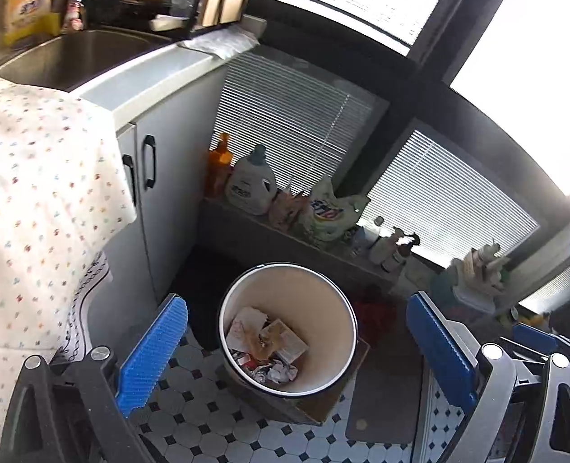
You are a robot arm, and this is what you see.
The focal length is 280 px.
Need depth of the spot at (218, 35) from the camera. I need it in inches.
around 20.0 inches
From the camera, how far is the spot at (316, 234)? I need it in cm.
around 93.5 centimeters
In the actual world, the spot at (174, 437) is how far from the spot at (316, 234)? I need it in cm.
around 92.5 centimeters
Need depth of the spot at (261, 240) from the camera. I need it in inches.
around 40.7 inches
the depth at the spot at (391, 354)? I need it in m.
around 1.243 meters
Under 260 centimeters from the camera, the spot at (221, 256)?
yes
